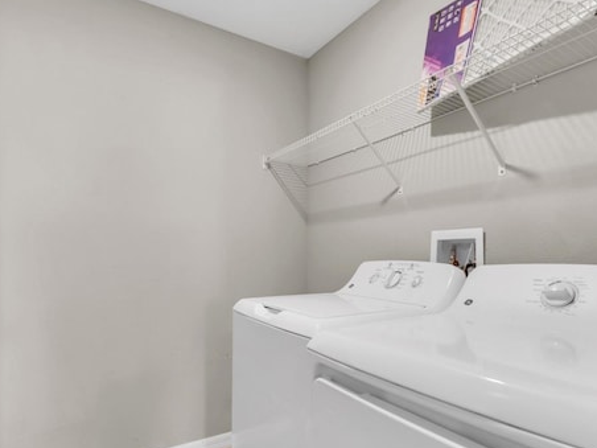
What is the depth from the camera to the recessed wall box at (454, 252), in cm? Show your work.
Edges: (429, 249), (485, 249)
Physical span across the view ≈ 22.7 cm
Span in pixels = 485 − 429 = 56 px
Focal length ≈ 380 px
Depth = focal length × physical span ÷ span in pixels = 380 × 22.7 ÷ 56 = 154.0 cm
